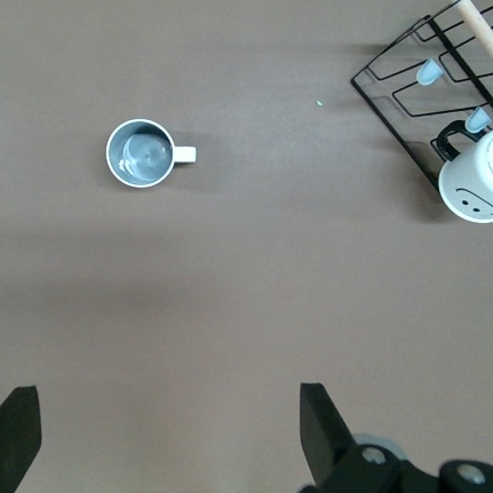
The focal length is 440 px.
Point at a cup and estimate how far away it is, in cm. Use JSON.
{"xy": [142, 152], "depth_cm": 62.2}
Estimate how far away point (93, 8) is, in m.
0.60
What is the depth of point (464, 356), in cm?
65.7
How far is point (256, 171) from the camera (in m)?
0.63
